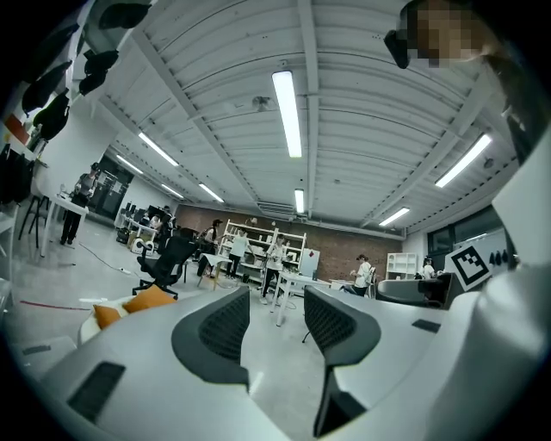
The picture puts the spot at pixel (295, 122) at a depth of 1.34 meters.
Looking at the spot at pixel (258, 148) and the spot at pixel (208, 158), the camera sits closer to the spot at pixel (258, 148).
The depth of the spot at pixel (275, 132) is 1.91 meters.
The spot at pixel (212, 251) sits 3.26 meters from the camera.
